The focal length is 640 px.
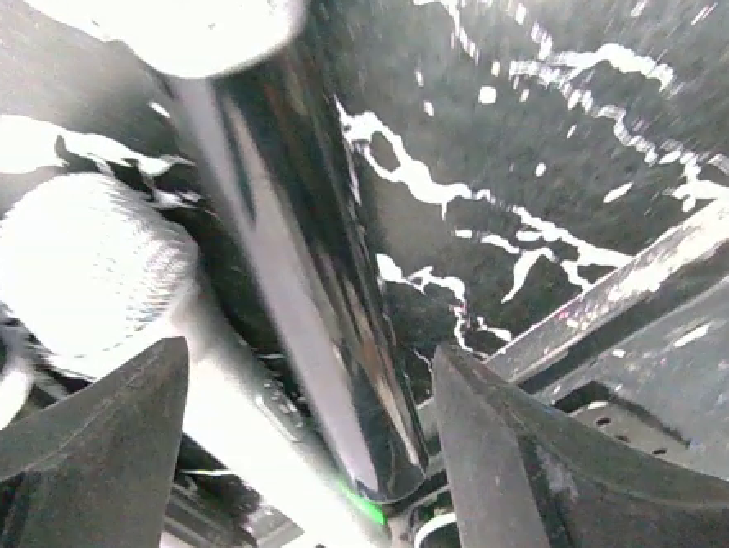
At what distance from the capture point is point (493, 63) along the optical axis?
16.4cm

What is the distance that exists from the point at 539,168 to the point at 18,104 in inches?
5.65

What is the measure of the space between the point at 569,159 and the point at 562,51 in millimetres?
34

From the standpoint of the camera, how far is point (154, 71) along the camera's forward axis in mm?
120

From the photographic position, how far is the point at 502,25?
0.517ft

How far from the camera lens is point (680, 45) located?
0.165m

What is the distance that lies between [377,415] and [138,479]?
0.113 metres

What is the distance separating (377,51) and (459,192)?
0.051 meters

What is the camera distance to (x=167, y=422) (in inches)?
5.21

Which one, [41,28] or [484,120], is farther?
[484,120]

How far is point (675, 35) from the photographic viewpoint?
0.163 m

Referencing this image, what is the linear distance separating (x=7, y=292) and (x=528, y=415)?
12.7 cm

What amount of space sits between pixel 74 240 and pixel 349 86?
8.0 cm

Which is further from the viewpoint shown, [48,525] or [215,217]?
[215,217]

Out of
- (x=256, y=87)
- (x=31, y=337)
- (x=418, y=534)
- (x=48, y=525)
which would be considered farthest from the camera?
(x=418, y=534)

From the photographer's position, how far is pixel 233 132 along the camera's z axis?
12.9 centimetres

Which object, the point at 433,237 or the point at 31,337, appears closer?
the point at 433,237

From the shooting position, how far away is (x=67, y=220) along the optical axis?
0.509ft

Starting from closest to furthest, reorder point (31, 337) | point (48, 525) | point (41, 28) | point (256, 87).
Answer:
point (48, 525) → point (256, 87) → point (41, 28) → point (31, 337)

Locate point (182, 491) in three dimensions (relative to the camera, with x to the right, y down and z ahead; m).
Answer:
(-0.081, 0.097, 0.281)

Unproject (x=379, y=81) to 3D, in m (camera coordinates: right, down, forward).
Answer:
(0.004, -0.049, 0.165)

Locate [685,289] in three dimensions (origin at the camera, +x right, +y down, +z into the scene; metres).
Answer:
(0.114, 0.006, 0.236)

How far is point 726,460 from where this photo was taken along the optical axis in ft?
1.008
